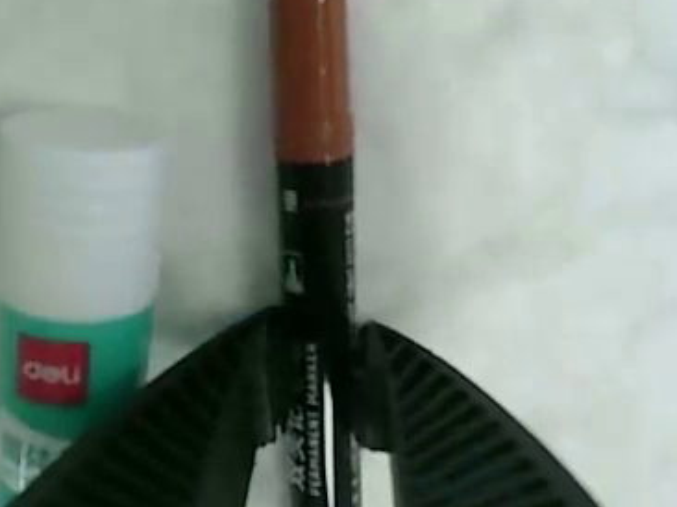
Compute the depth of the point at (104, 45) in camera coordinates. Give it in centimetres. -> Roughly 11.5cm
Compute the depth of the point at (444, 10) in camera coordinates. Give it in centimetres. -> Roughly 11.9cm
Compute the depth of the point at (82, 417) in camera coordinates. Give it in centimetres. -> Roughly 12.3cm
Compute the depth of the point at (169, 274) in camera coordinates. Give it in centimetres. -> Roughly 13.1cm
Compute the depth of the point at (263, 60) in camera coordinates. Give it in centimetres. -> Roughly 11.9cm
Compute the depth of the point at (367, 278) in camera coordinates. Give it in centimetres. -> Roughly 13.5cm
